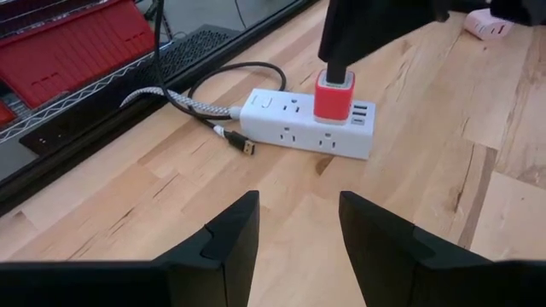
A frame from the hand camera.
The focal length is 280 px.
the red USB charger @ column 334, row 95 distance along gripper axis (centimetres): 13.9
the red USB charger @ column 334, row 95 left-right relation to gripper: right
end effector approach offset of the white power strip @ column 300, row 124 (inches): 6.3
